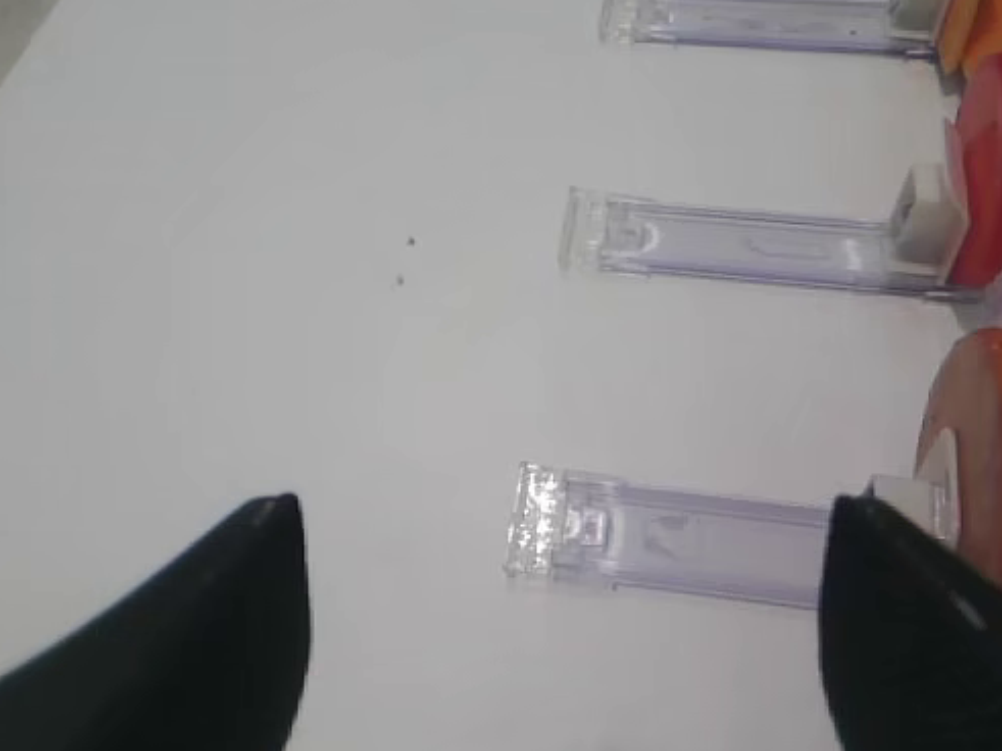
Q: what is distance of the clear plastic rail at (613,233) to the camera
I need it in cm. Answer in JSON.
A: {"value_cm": 40.7}
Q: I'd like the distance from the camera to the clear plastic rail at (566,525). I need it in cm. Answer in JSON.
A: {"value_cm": 33.4}
